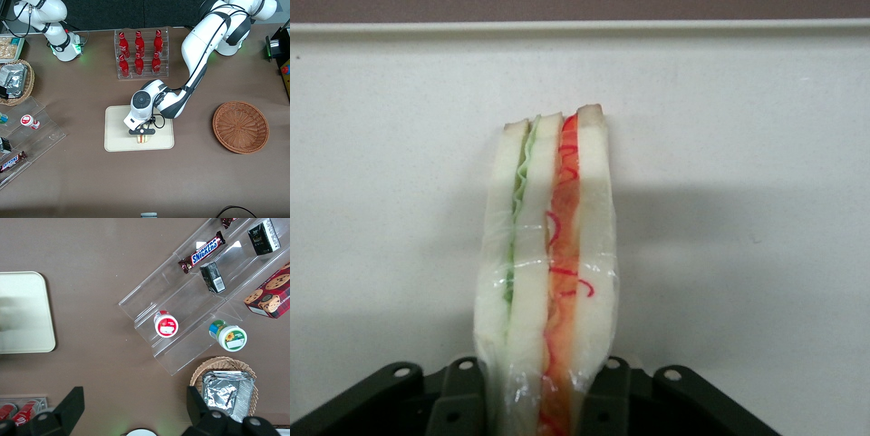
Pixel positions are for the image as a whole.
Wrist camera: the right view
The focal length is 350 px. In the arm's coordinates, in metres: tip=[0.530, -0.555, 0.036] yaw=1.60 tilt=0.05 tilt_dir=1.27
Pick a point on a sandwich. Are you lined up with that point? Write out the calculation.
Sandwich: at (548, 273)
Spot straight below the gripper: (557, 306)
Gap right in the image ≈ -0.001 m
Gap up in the image ≈ 0.043 m
Image right, in the arm's axes = (cos(yaw), sin(yaw)) = (cos(1.60), sin(1.60)) = (-0.029, 1.000)
Image up, in the arm's axes = (-sin(yaw), cos(yaw)) = (-1.000, -0.029)
Move = gap right × image right + gap up × image up = -0.001 × (-0.029, 1.000) + 0.043 × (-1.000, -0.029) = (-0.043, -0.002) m
Target = tip + move = (0.530, -0.555) + (-0.043, -0.002) = (0.487, -0.557) m
Length of the move = √((-0.043)² + (-0.002)²) = 0.043 m
Lined up (within 0.02 m)? 0.043 ≥ 0.02, so no
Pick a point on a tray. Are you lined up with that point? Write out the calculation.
Tray: at (743, 181)
Spot straight below the gripper: (557, 306)
Gap right in the image ≈ 0.101 m
Gap up in the image ≈ 0.067 m
Image right, in the arm's axes = (cos(yaw), sin(yaw)) = (cos(1.60), sin(1.60)) = (-0.029, 1.000)
Image up, in the arm's axes = (-sin(yaw), cos(yaw)) = (-1.000, -0.029)
Move = gap right × image right + gap up × image up = 0.101 × (-0.029, 1.000) + 0.067 × (-1.000, -0.029) = (-0.070, 0.099) m
Target = tip + move = (0.530, -0.555) + (-0.070, 0.099) = (0.460, -0.456) m
Length of the move = √((-0.070)² + 0.099²) = 0.121 m
Lined up (within 0.02 m)? 0.121 ≥ 0.02, so no
